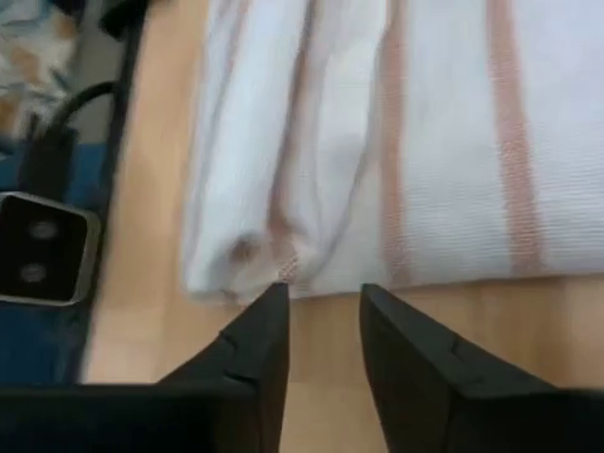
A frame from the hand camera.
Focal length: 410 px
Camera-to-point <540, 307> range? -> 10.7 cm.
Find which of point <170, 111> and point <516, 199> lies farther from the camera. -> Point <170, 111>.
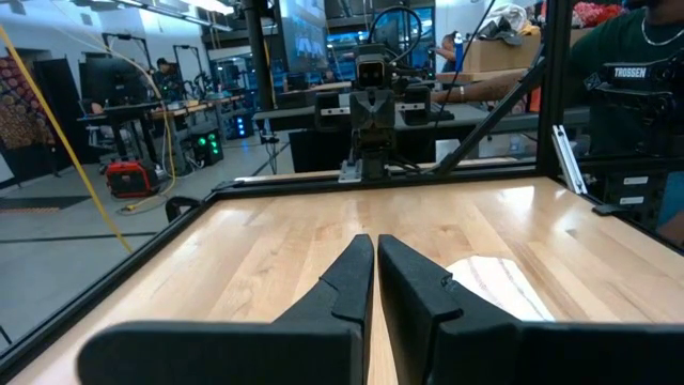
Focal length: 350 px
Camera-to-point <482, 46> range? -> 208.8 cm.
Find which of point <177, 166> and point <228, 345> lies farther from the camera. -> Point <177, 166>.
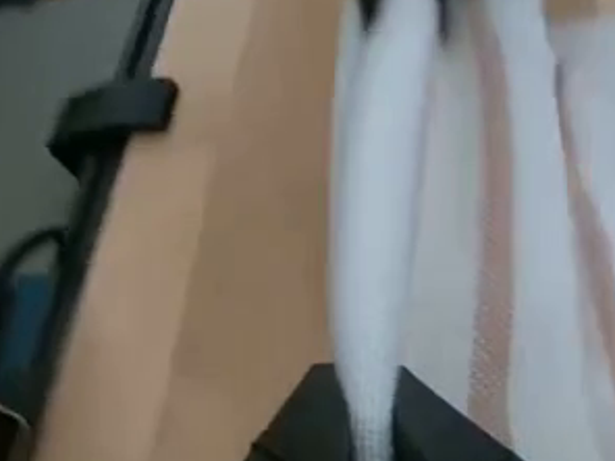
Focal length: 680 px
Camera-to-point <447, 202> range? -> 19.2 cm.
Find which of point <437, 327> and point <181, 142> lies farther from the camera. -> Point <181, 142>.
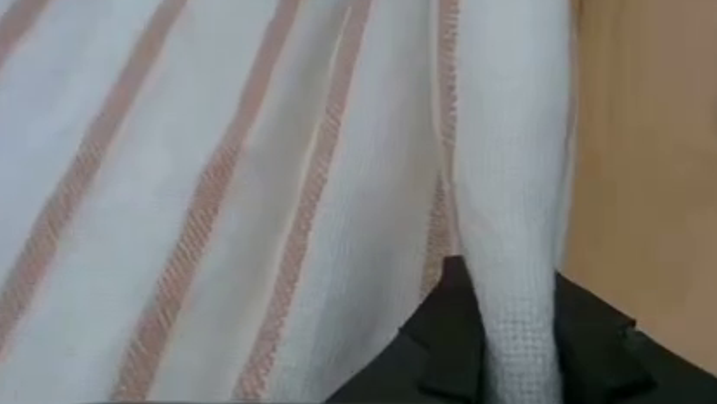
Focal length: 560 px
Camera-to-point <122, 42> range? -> 17.7 cm.
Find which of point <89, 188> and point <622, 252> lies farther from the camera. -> Point <622, 252>.
